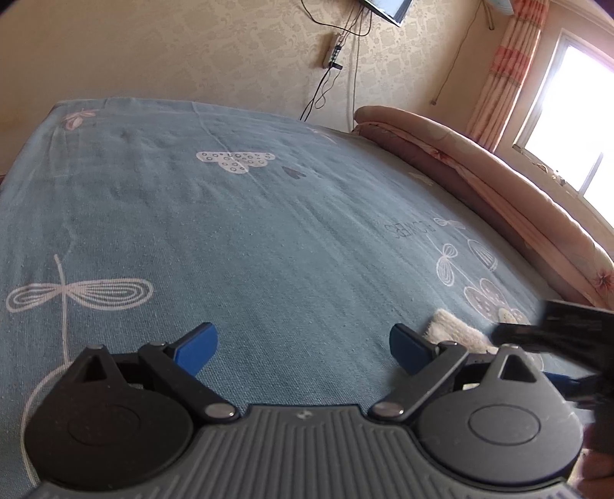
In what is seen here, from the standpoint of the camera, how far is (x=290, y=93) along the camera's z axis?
1290 mm

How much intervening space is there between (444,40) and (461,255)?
82.84 inches

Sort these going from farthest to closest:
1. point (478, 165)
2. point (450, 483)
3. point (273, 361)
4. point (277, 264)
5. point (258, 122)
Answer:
point (478, 165), point (258, 122), point (277, 264), point (273, 361), point (450, 483)

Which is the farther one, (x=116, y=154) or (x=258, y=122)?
(x=258, y=122)

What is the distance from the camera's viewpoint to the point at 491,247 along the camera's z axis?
54.6cm

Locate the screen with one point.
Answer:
[383,6]

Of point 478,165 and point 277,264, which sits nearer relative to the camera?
point 277,264

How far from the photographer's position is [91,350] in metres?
0.07

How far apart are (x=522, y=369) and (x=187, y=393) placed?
10.3cm

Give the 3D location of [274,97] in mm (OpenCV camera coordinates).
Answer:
(-147, -806, 1260)

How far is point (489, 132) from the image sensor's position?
1.76 m

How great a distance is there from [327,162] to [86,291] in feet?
1.55

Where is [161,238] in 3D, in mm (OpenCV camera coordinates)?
(-122, -18, 222)

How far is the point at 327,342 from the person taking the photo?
202 millimetres

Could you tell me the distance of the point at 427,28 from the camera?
1341mm

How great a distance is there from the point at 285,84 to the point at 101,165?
4.068 ft

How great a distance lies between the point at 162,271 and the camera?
196 mm

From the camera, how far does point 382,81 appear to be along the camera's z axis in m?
1.53
